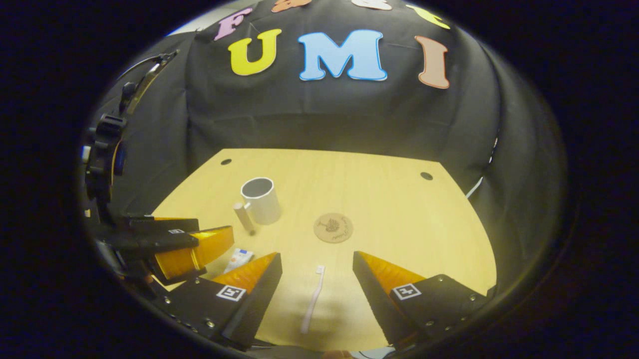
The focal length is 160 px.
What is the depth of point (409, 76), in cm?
40.1
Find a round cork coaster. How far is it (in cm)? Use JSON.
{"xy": [333, 225], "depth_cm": 35.6}
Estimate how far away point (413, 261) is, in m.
0.26
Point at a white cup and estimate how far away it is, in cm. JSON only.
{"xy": [258, 188], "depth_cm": 36.3}
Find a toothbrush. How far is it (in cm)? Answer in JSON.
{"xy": [320, 267], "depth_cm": 26.8}
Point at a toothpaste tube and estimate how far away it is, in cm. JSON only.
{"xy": [242, 256], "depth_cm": 25.3}
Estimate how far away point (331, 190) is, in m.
0.47
